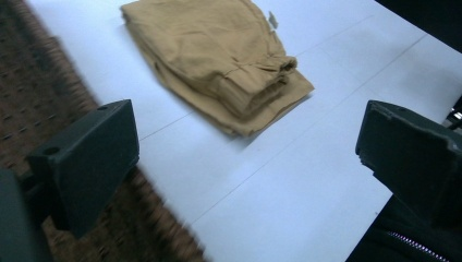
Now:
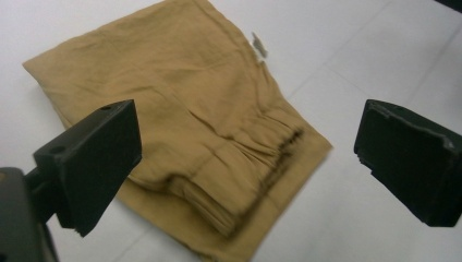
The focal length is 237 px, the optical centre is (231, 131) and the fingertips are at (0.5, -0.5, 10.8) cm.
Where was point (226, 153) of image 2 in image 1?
[247, 67]
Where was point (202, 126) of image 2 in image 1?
[231, 58]
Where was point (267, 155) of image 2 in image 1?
[272, 71]
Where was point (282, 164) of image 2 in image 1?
[279, 88]
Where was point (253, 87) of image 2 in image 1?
[265, 46]
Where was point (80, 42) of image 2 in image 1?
[155, 0]
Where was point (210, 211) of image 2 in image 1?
[235, 95]
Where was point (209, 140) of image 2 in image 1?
[236, 63]
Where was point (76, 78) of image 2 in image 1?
[153, 19]
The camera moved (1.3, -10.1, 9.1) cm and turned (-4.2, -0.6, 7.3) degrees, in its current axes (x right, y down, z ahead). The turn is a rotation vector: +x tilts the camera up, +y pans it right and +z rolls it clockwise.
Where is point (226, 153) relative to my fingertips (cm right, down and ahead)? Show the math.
Same point in image 1: (247, 67)
Lens distortion: small
Corrected for the turn = (247, 67) rotated by (4.2, 0.6, -7.3) degrees = (240, 46)
Shift in y = 46 - 153 = -107 px
Pixels from centre = 46 - 131 = -85 px
Depth = (focal length * move down - pixels from centre * move ahead) / shift = (237 * (-10.1) - (-85) * 9.1) / (-107) = (-2393.7 - (-773.5)) / (-107) = -1620.2 / (-107) = 15.1 cm
Right of the camera = (x - centre x) * depth / focal length = (226 - 231) * 15.1 / 237 = -0.3 cm
Down from the camera = (y - centre y) * depth / focal length = (153 - 131) * 15.1 / 237 = 1.4 cm
From the fingertips = (right, down, depth) - fingertips = (-0.3, 1.4, 15.1) - (0.5, -0.5, 10.8) = (-0.8, 1.9, 4.3) cm
Between the fingers? no
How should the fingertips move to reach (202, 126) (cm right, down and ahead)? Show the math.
Same point in image 1: (231, 58)
Lens distortion: small
Corrected for the turn = (231, 58) rotated by (4.2, 0.6, -7.3) degrees = (223, 39)
Shift in y = 39 - 126 = -87 px
Pixels from centre = 39 - 131 = -92 px
Depth = (focal length * move down - pixels from centre * move ahead) / shift = (237 * (-10.1) - (-92) * 9.1) / (-87) = (-2393.7 - (-837.2)) / (-87) = -1556.5 / (-87) = 17.9 cm
Right of the camera = (x - centre x) * depth / focal length = (202 - 231) * 17.9 / 237 = -2.2 cm
Down from the camera = (y - centre y) * depth / focal length = (126 - 131) * 17.9 / 237 = -0.4 cm
From the fingertips = (right, down, depth) - fingertips = (-2.2, -0.4, 17.9) - (0.5, -0.5, 10.8) = (-2.7, 0.1, 7.1) cm
Between the fingers? no
